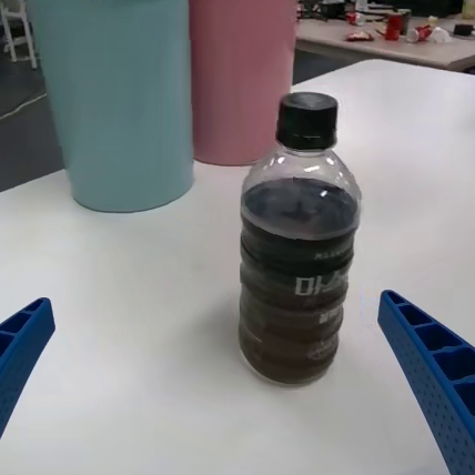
Query: I need the width of the bottle. Give it in metres. No need to be exact. Reply in plain English.
Result: About 0.06 m.
Query: the depth at the bottle? Give it in metres. No need to be exact. Reply in plain English.
Result: Its depth is about 0.23 m.
